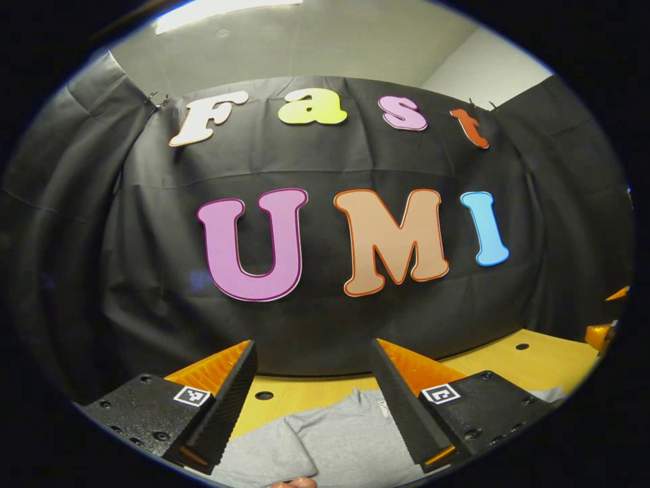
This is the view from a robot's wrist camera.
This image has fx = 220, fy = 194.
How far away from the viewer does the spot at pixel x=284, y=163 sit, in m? About 0.585 m from the camera.
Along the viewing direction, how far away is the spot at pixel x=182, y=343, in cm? It's 49.3 cm away.
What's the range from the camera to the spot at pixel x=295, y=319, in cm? Maybe 54.2 cm.
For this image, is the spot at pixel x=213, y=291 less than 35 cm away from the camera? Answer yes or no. No
